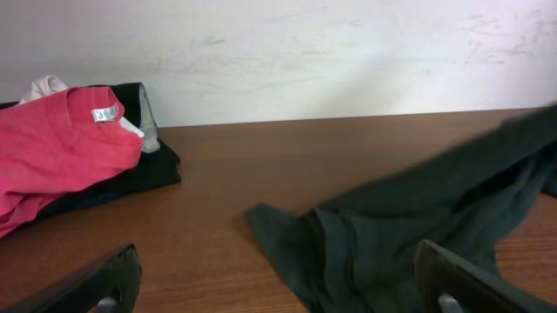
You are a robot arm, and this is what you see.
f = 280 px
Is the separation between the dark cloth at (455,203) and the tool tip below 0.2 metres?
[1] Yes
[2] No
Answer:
2
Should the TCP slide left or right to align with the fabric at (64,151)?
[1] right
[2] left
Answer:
2
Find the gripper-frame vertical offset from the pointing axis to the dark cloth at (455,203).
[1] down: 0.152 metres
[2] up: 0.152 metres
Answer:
1
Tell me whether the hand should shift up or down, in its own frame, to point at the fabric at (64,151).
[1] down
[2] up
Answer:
1
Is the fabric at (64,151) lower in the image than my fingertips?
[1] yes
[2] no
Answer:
2
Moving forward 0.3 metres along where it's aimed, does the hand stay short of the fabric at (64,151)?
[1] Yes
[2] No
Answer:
2
